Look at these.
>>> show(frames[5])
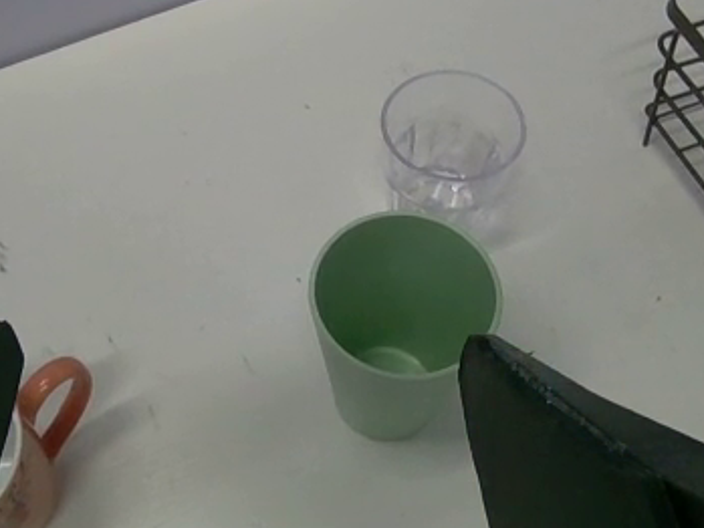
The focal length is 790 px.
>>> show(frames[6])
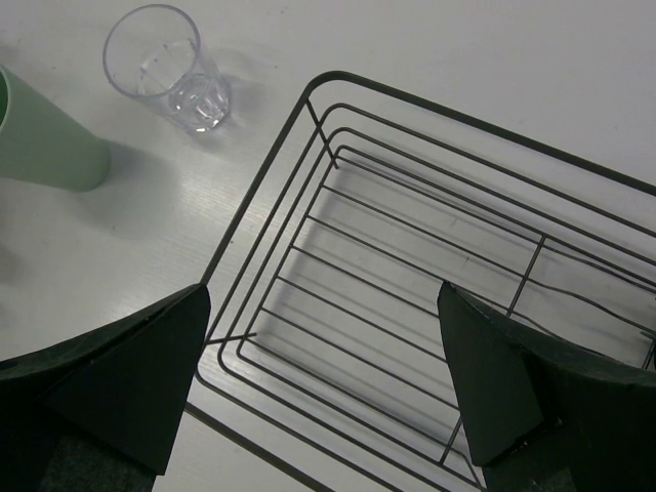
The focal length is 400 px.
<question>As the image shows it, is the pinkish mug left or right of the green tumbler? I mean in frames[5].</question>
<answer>left</answer>
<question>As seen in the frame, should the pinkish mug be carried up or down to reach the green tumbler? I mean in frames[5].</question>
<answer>up</answer>
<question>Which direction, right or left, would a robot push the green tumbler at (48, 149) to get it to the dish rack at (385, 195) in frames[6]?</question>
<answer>right</answer>
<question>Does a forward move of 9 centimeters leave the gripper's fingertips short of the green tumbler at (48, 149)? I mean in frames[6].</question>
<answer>yes</answer>
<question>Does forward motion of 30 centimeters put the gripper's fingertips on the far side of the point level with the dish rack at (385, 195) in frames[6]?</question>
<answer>yes</answer>
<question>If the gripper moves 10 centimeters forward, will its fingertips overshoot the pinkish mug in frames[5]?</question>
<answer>yes</answer>
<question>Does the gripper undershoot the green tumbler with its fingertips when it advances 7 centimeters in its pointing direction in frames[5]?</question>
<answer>yes</answer>
